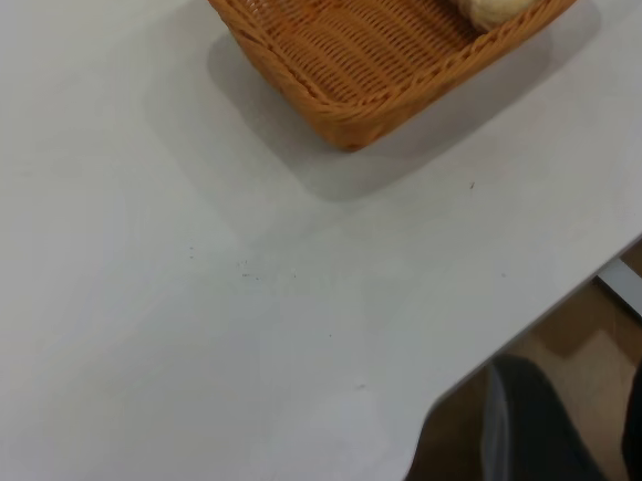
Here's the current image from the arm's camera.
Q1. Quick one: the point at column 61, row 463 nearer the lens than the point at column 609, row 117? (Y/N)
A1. Y.

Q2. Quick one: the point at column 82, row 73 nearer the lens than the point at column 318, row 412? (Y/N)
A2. N.

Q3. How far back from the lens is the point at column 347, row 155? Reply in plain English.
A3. Looks like 526 millimeters.

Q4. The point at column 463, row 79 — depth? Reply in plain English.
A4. Maybe 486 millimeters.

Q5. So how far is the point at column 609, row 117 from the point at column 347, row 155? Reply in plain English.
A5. That's roughly 204 millimeters.

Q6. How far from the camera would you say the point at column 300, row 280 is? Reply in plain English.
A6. That's 476 millimeters.

